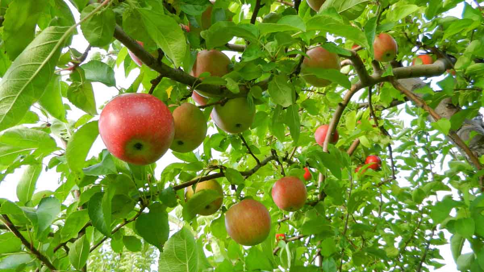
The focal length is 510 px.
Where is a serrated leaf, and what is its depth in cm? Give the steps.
Pixel: (80, 146)
Opposite edges: (70, 168), (92, 121)
Apparent size = sqrt((92 - 70)^2 + (168 - 121)^2) = 52 px
Actual size: about 5.9 cm
Distance from the camera = focal length * actual size / apparent size = 510 * 5.9 / 52 = 57.9 cm
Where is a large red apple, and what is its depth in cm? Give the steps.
Pixel: (136, 128)
Opposite edges: (101, 112), (170, 142)
Apparent size = sqrt((170 - 101)^2 + (142 - 112)^2) = 75 px
Actual size: about 8.5 cm
Distance from the camera = focal length * actual size / apparent size = 510 * 8.5 / 75 = 57.8 cm
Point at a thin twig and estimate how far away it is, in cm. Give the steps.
Pixel: (249, 149)
Opposite edges: (239, 134), (259, 164)
Apparent size = sqrt((259 - 239)^2 + (164 - 134)^2) = 36 px
Actual size: about 6.4 cm
Distance from the camera = focal length * actual size / apparent size = 510 * 6.4 / 36 = 90.7 cm
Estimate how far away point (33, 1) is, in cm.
48.1
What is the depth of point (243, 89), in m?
0.71
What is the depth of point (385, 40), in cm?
99.5
